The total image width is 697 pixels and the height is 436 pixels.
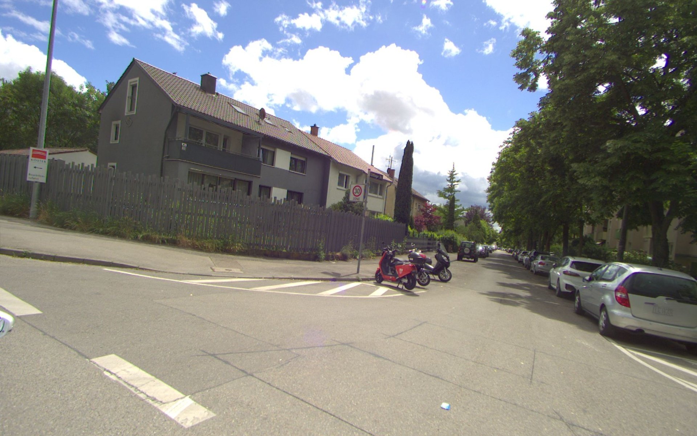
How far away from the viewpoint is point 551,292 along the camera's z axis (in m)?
14.8

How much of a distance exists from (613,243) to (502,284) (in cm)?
4175

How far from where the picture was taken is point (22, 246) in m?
7.58

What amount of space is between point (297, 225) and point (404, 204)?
13813mm

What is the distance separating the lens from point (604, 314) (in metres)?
7.73

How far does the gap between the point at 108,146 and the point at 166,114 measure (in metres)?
7.19

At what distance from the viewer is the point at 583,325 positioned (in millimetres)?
8556

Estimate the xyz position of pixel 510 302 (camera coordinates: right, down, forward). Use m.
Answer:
(4.68, 2.09, 10.47)

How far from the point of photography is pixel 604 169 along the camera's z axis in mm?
12587

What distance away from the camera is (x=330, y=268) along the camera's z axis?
12025 mm

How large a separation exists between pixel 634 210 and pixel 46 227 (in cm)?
2607

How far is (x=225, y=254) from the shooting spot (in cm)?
1116

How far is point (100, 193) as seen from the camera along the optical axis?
10.9 meters

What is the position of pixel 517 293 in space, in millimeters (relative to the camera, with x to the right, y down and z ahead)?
(5922, 2240, 12679)

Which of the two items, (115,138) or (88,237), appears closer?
(88,237)

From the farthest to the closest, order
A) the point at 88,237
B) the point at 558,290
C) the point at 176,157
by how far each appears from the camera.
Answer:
the point at 176,157 → the point at 558,290 → the point at 88,237

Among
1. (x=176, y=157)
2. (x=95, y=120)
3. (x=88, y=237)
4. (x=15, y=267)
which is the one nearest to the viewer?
(x=15, y=267)

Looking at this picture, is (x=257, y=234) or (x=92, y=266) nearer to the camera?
(x=92, y=266)

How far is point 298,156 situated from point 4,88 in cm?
2243

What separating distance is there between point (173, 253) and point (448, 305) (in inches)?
289

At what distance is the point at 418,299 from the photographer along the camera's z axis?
30.0ft

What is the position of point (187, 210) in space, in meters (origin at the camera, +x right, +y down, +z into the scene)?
(-5.10, -0.52, 11.23)

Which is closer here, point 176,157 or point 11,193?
point 11,193
